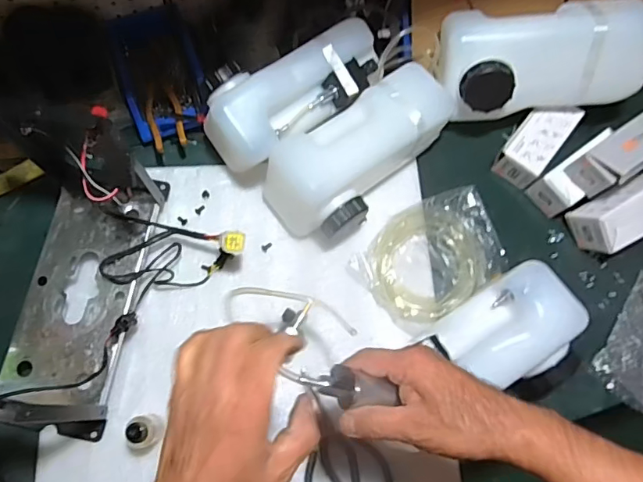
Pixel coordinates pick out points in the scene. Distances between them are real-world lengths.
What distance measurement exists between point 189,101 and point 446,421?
0.56 m

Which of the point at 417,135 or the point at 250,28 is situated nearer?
the point at 417,135

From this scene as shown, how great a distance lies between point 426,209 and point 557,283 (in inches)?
8.10

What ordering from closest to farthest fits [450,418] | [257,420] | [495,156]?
[257,420] → [450,418] → [495,156]

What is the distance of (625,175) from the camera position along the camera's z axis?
2.146ft

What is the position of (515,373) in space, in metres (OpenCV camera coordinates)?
(0.213, 0.148, 0.586)

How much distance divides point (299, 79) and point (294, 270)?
0.850ft

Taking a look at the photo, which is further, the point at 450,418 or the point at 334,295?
the point at 334,295

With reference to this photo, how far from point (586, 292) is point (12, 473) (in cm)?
79.3

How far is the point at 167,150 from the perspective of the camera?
0.73 metres

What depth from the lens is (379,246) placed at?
2.282 feet

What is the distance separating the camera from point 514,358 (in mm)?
589

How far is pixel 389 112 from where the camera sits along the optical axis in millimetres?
648

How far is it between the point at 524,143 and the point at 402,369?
0.46 m

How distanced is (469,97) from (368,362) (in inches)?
16.82

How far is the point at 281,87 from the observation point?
639 millimetres

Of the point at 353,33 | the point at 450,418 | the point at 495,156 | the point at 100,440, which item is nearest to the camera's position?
the point at 450,418

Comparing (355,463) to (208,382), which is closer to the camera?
(208,382)

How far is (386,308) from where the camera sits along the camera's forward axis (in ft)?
2.23

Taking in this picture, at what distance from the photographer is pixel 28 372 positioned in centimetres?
59.7

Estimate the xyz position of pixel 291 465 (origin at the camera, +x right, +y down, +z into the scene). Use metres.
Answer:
(-0.023, 0.156, 0.350)

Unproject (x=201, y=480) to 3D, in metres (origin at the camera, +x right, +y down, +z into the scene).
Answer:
(-0.080, 0.158, 0.327)

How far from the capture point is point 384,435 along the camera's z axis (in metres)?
0.39
